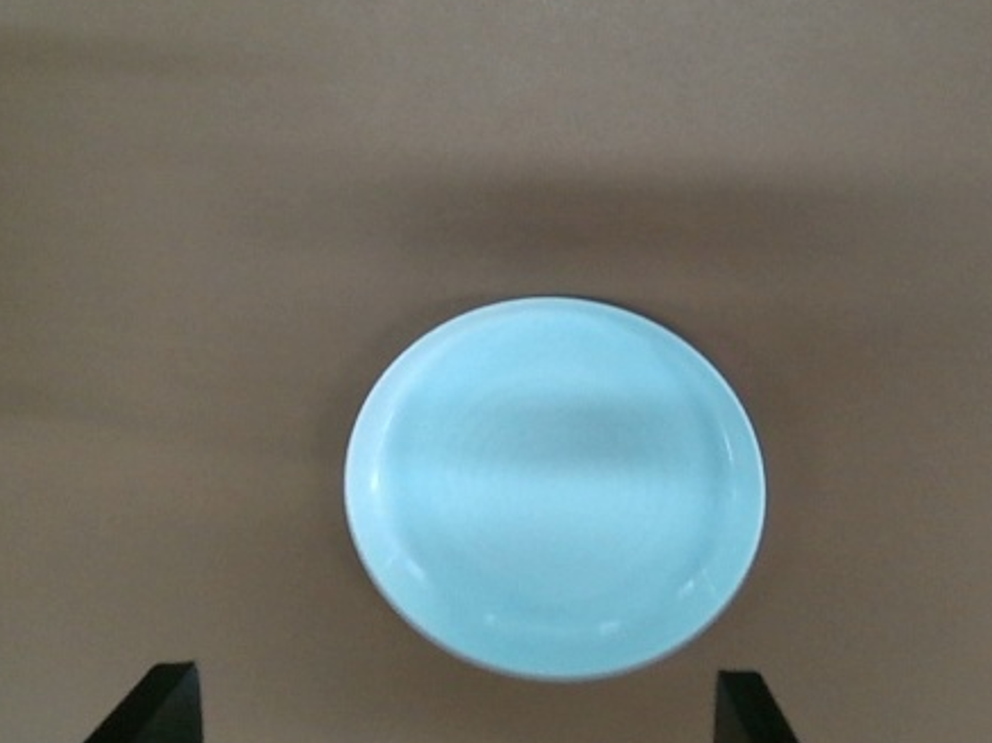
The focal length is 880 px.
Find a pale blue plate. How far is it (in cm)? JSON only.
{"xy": [556, 476], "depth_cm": 38.9}
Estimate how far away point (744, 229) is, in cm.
35.2
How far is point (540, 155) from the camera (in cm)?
35.0
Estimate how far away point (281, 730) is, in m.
0.451
